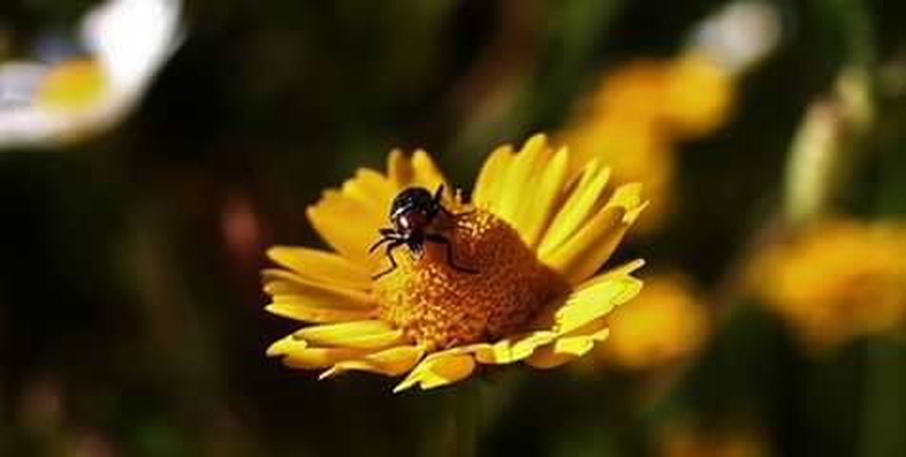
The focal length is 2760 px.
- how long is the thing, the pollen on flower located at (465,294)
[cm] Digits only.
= 1.6
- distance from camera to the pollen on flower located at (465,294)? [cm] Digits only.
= 24.8
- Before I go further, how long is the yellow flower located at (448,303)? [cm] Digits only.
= 3.4
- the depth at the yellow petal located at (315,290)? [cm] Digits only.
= 24.7
